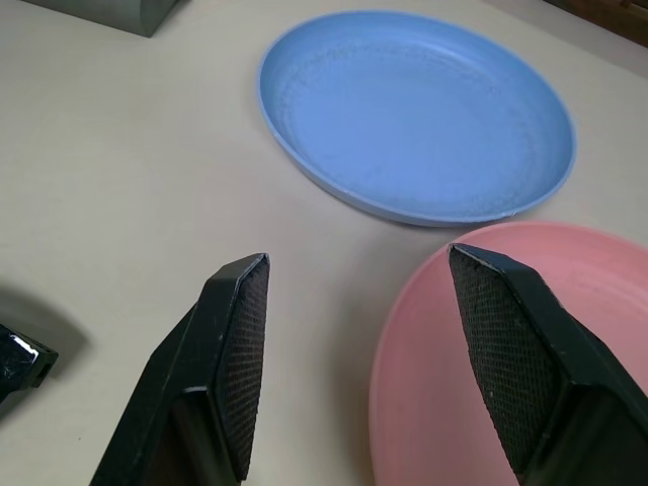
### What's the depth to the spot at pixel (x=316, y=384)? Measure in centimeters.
Approx. 15.9 centimeters

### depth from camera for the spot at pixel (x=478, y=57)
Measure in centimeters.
Approx. 29.1 centimeters

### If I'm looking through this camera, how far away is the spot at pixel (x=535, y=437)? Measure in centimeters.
Approx. 6.5 centimeters

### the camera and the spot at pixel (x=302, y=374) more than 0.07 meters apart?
Yes

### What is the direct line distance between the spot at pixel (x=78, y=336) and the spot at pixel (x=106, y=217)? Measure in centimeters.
Approx. 6.2 centimeters

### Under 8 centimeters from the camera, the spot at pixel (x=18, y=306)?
No

